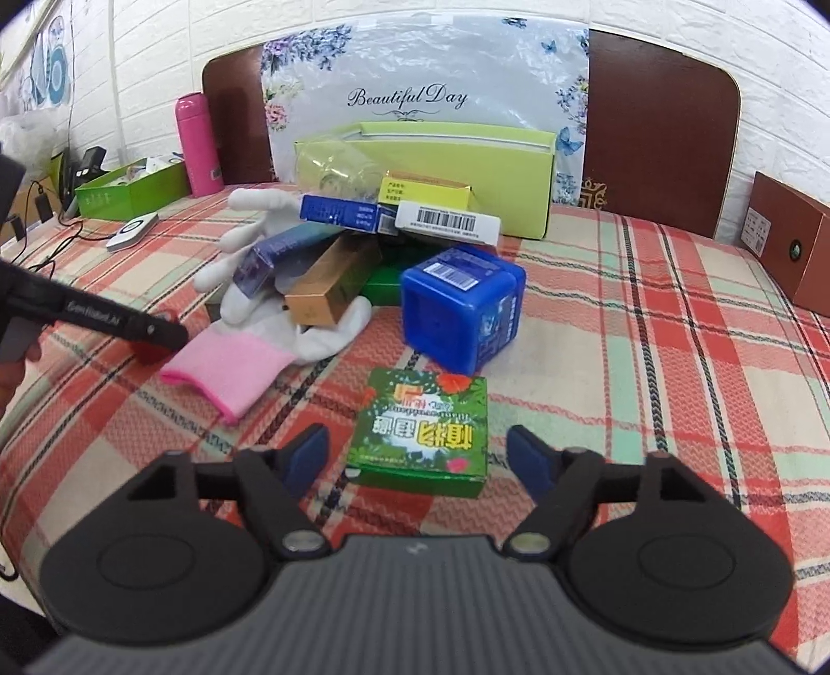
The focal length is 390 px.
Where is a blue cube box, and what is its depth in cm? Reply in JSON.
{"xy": [462, 307], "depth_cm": 19.2}
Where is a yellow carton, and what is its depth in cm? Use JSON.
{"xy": [423, 190], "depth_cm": 25.8}
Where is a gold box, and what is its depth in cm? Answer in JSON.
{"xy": [324, 291], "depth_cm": 22.3}
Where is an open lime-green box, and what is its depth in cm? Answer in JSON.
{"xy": [467, 156], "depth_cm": 32.4}
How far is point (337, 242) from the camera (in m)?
0.274
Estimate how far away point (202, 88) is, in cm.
53.9
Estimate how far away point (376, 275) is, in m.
0.267
